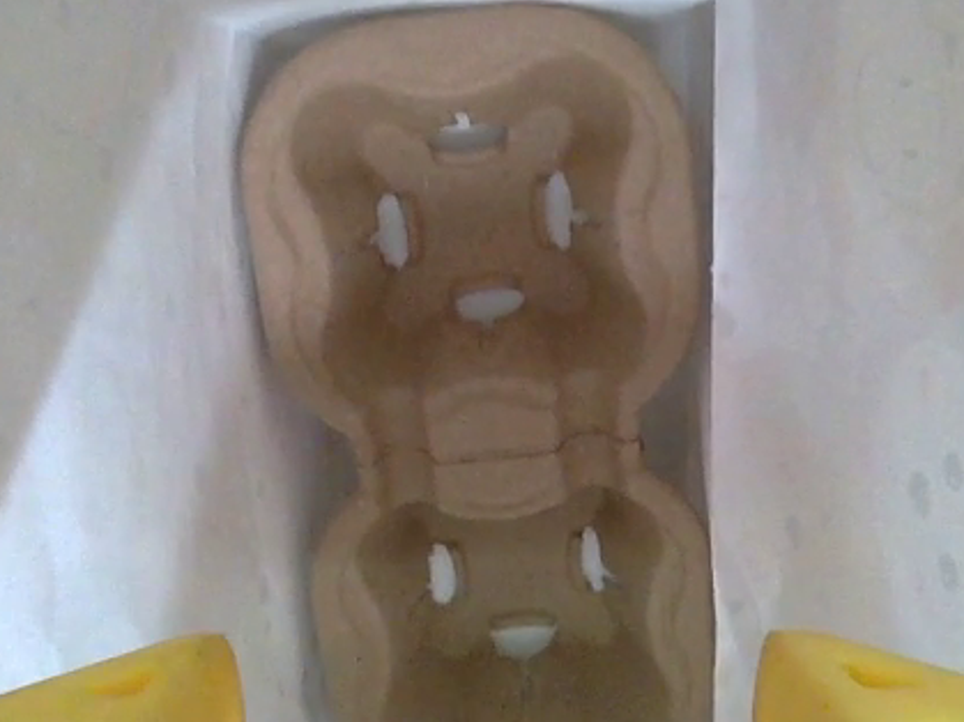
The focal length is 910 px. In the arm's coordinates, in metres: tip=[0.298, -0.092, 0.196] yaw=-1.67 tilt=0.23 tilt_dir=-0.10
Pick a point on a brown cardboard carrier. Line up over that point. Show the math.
Brown cardboard carrier: at (482, 392)
Going straight down, the gripper lands at: (495, 360)
Gap right in the picture ≈ -0.003 m
Gap up in the picture ≈ -0.006 m
Picture right, in the arm's axes = (cos(yaw), sin(yaw)) = (cos(-1.67), sin(-1.67)) = (-0.099, -0.995)
Picture up, in the arm's axes = (-sin(yaw), cos(yaw)) = (0.995, -0.099)
Move = gap right · picture right + gap up · picture up = -0.003 · (-0.099, -0.995) + (-0.006) · (0.995, -0.099) = (-0.006, 0.004) m
Goal = tip + move = (0.298, -0.092) + (-0.006, 0.004) = (0.292, -0.088) m
Distance to move = √((-0.006)² + 0.004²) = 0.007 m
Lined up before the move (within 0.02 m)? 0.007 < 0.02, so yes
